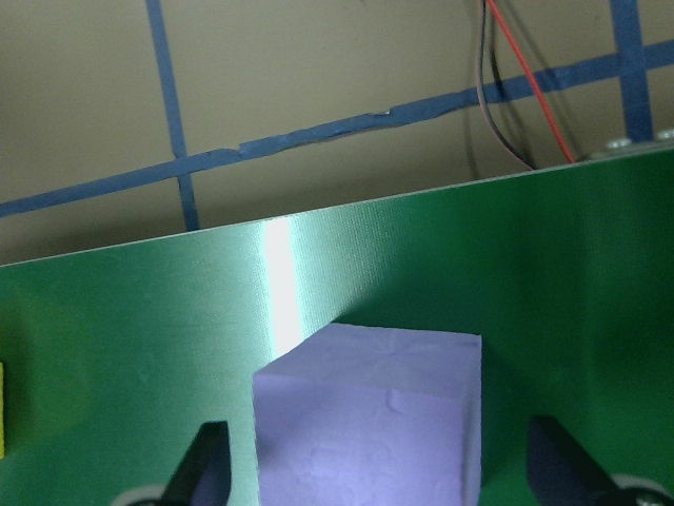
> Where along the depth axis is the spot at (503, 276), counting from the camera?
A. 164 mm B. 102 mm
A.
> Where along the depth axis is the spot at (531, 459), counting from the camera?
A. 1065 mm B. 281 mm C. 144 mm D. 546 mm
C.
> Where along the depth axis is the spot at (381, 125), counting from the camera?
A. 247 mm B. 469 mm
A.
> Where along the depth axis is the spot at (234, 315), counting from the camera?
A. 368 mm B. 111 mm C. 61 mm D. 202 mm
D.
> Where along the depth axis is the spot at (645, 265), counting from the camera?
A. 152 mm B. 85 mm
A.
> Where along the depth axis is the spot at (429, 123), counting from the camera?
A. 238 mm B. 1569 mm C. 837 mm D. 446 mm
A.
